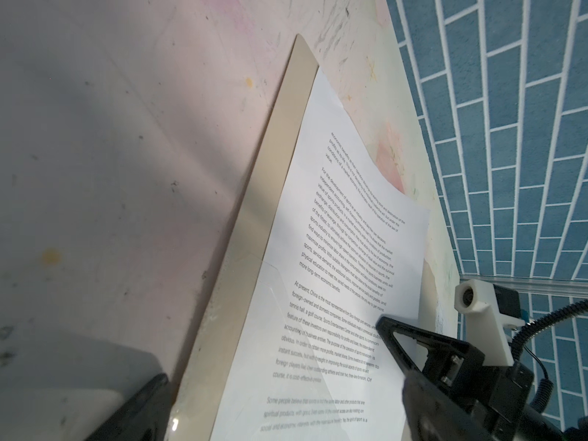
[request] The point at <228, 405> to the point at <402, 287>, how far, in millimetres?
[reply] 276 millimetres
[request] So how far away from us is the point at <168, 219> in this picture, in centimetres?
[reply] 9.9 centimetres
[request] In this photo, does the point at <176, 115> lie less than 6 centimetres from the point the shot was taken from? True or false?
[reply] False
